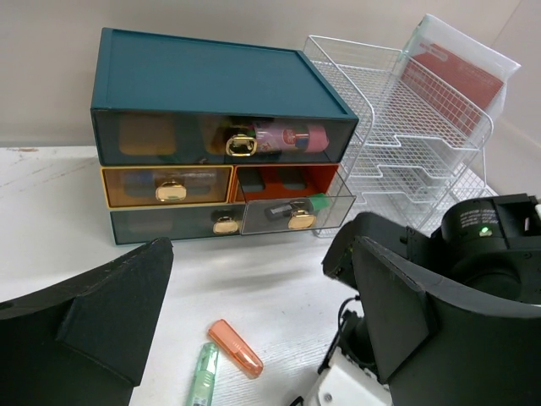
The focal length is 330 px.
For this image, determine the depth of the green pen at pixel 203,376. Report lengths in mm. 381
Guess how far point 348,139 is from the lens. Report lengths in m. 0.469
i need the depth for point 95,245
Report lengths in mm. 486
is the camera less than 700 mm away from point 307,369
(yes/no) yes
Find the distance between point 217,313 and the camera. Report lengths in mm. 453
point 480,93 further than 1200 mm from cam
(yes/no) no
